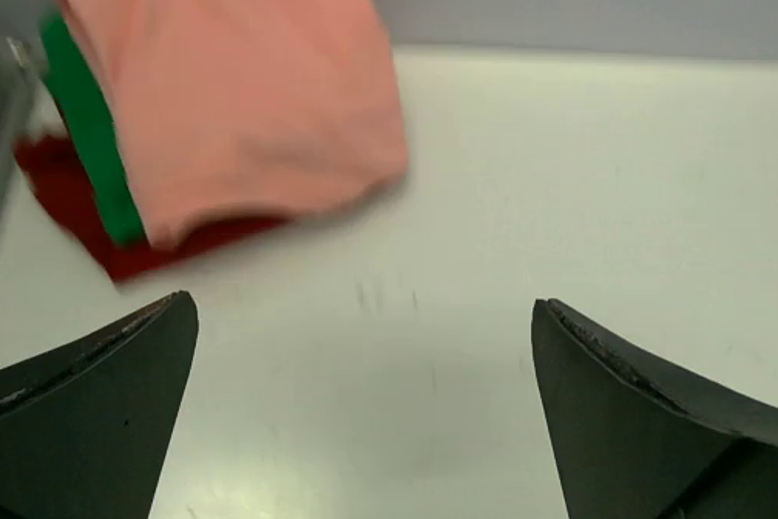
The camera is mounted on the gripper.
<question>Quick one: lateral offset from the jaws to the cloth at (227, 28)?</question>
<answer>10.5 cm to the left</answer>
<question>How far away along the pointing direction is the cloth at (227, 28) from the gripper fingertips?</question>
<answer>Approx. 28.6 cm</answer>
